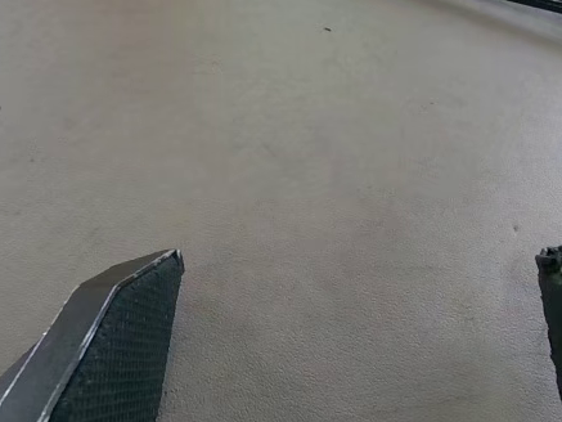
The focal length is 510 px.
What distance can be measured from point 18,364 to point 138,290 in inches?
0.80

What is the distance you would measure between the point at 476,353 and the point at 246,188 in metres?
0.064

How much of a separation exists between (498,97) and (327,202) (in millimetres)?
65

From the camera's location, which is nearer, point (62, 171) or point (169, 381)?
point (169, 381)

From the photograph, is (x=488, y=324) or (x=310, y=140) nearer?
(x=488, y=324)

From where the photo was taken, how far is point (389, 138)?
13.5 centimetres

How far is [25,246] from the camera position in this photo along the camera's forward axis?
115 mm

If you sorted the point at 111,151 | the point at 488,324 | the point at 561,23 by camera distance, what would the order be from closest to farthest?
the point at 488,324 → the point at 111,151 → the point at 561,23

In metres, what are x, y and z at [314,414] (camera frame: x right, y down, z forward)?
(0.006, 0.038, 0.093)

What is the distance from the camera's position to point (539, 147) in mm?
133

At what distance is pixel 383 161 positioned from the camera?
13.0cm

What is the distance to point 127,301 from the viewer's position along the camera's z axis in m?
0.077

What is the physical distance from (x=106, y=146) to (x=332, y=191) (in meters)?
0.060

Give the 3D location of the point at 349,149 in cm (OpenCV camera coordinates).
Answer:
(1.8, -1.6, 13.3)

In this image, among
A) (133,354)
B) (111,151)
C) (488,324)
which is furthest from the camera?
(111,151)

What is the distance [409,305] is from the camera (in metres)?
0.105

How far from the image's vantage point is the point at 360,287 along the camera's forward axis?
0.108 metres

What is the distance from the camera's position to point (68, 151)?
0.437 ft

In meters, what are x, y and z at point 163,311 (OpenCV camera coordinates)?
(-0.020, 0.017, 0.087)

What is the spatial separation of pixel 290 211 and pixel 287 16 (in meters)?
0.082

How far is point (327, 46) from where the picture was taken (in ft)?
0.524

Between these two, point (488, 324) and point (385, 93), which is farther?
point (385, 93)

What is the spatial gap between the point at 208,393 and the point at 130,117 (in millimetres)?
79
